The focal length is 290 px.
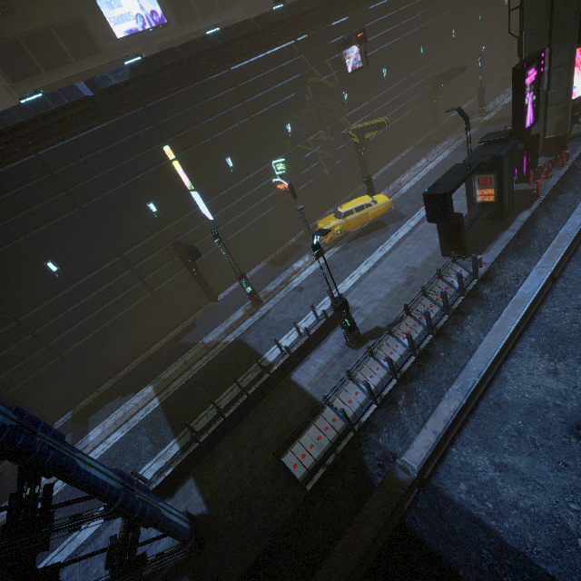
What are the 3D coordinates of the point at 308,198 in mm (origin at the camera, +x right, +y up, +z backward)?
(1488, 7746, -24422)

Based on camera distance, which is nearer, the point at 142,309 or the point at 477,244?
the point at 477,244

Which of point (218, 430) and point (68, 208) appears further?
point (68, 208)

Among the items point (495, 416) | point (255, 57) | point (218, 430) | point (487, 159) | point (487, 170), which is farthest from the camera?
point (255, 57)

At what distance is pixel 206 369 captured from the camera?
602 inches

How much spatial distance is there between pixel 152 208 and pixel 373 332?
14.7 metres

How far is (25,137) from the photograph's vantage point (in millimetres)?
14266

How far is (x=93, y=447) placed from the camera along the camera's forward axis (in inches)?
557

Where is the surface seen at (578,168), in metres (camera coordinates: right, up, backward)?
(16.40, 6.95, -16.53)

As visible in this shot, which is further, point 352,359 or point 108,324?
point 108,324

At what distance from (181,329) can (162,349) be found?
5.50ft

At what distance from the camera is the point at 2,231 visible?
14008 millimetres

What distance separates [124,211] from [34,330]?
26.5ft

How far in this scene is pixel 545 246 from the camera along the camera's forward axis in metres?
13.7

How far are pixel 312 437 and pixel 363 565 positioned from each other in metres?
3.28

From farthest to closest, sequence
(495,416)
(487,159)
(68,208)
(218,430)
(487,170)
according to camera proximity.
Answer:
(68,208), (487,170), (487,159), (218,430), (495,416)

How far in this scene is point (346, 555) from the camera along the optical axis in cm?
757

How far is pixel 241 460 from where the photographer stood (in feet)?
34.3

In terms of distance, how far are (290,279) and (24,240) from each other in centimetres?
1416

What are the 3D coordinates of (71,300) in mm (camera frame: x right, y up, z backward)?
(-12264, -584, -16250)

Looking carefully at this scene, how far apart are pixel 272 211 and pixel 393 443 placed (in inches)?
697

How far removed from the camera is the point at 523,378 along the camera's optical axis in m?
9.83

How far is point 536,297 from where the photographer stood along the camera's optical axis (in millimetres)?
11289
